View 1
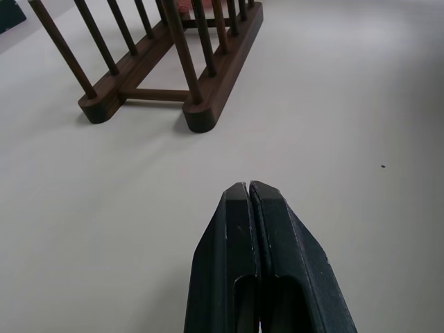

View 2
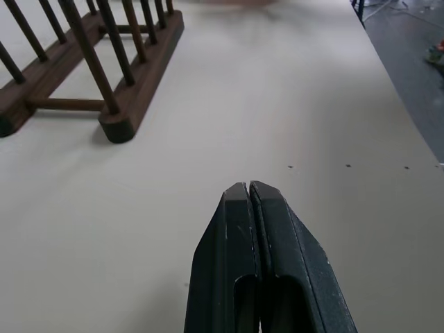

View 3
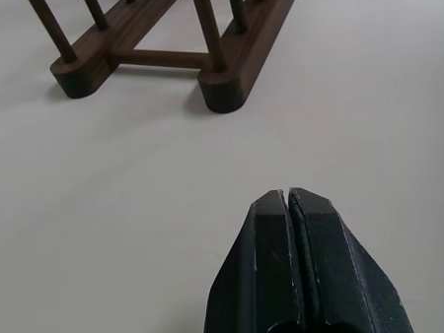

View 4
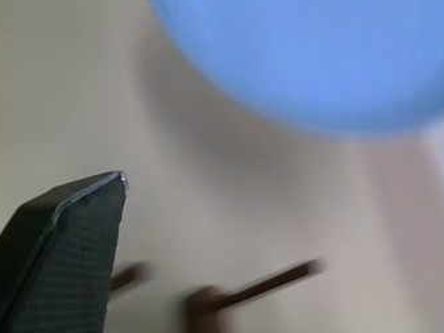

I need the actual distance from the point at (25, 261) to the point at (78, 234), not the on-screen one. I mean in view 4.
Somewhere around 1.2 centimeters.
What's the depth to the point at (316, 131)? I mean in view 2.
It's 20.2 centimeters away.
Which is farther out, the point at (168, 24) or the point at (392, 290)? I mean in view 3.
It's the point at (168, 24).
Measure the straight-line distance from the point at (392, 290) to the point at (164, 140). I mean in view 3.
Best guess: 15.6 centimeters.
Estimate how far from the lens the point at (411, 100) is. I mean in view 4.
The point at (411, 100) sits about 25.9 centimeters away.
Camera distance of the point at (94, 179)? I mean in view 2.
About 18.1 centimeters.
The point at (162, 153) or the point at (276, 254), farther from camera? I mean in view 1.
the point at (162, 153)
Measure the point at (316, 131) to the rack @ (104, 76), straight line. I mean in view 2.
Straight line: 15.2 centimeters.
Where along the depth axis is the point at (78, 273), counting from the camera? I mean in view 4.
7.9 centimeters.
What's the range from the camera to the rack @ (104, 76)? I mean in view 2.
It's roughly 17.7 centimeters from the lens.
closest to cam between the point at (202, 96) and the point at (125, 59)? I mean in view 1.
Pretty sure it's the point at (202, 96).
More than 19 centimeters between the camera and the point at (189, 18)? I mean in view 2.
yep
